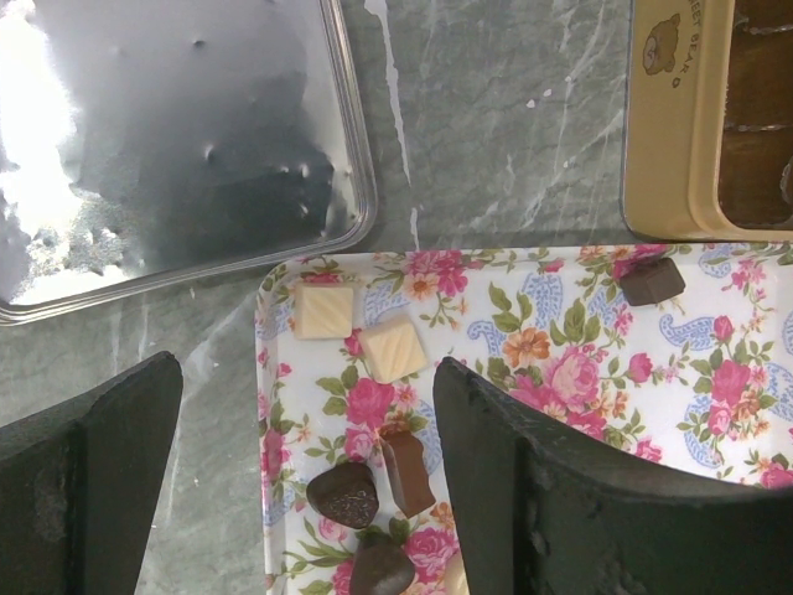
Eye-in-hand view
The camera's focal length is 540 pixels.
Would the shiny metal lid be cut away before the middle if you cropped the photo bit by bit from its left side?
yes
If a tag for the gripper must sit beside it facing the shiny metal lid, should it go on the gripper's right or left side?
left
